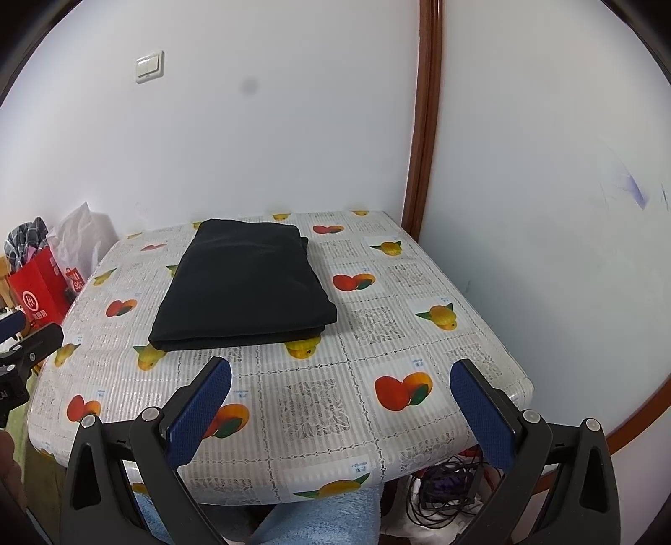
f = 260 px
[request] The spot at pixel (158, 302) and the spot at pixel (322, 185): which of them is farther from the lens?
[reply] spot at pixel (322, 185)
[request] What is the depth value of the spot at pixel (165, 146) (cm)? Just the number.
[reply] 55.0
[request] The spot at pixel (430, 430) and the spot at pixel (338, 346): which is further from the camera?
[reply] spot at pixel (338, 346)
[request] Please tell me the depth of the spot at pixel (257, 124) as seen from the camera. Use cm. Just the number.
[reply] 59.7
